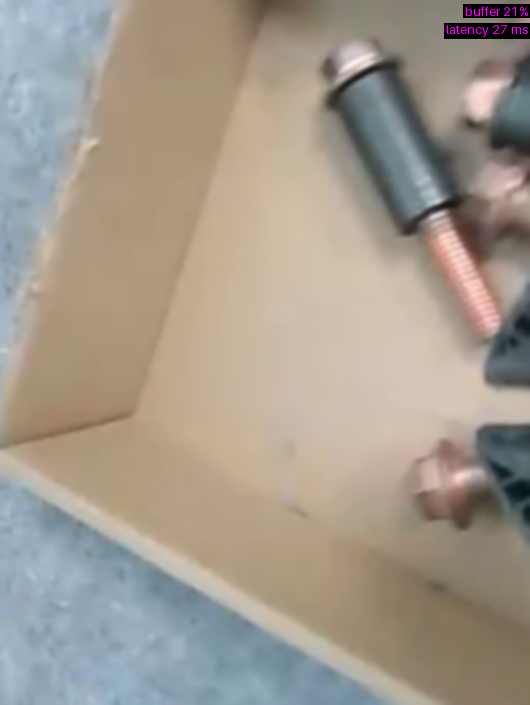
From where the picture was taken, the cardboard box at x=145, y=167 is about 8.6 inches away.
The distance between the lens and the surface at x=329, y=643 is 7.0 inches.
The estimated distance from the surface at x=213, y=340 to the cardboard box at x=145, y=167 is 1.9 inches.
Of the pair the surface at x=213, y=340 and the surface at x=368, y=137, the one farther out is the surface at x=213, y=340.
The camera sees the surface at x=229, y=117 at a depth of 9.3 inches.
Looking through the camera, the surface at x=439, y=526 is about 8.5 inches away.
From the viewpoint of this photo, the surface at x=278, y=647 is 9.5 inches away.
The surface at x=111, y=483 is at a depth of 8.4 inches.
